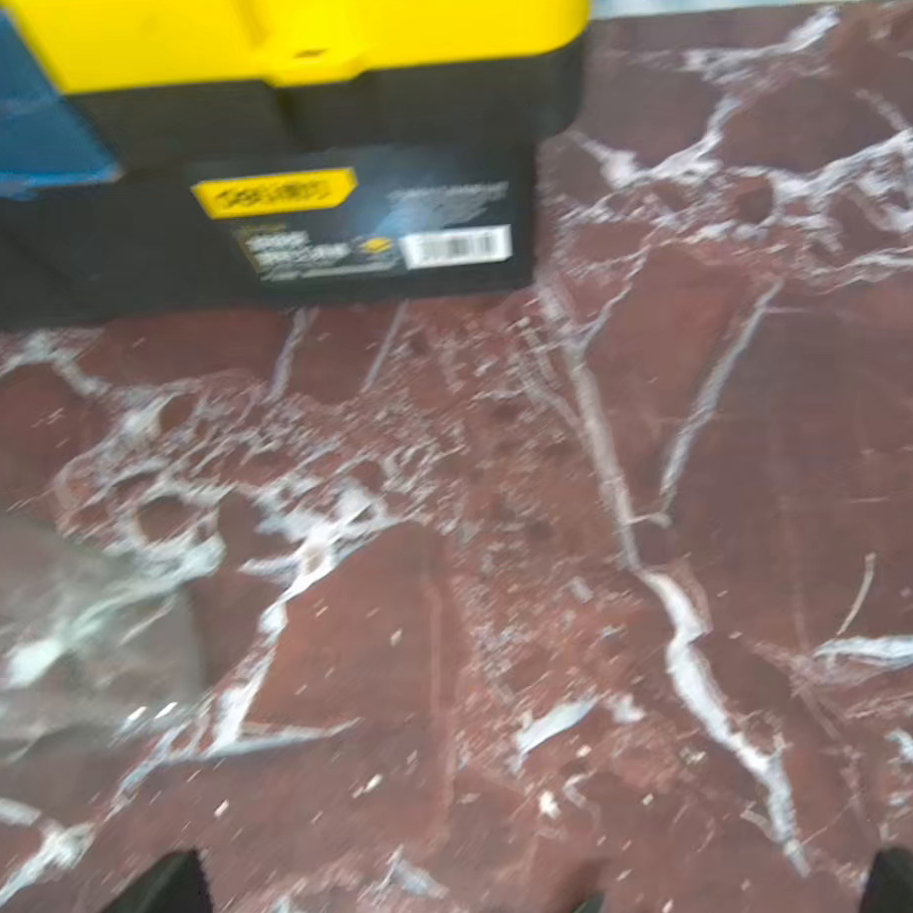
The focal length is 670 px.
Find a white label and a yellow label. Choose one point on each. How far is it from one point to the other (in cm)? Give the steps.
White label: pixel (458, 247), depth ≈ 27.7 cm
Yellow label: pixel (305, 189), depth ≈ 24.1 cm
Difference across the image ≈ 5.2 cm
Depth difference = 27.7 - 24.1 = 3.6 cm
Total distance = √(difference across the image² + depth difference²) = √(5.2² + 3.6²) = 6.3 cm
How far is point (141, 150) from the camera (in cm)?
20.7
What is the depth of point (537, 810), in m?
0.249
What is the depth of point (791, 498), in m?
0.285
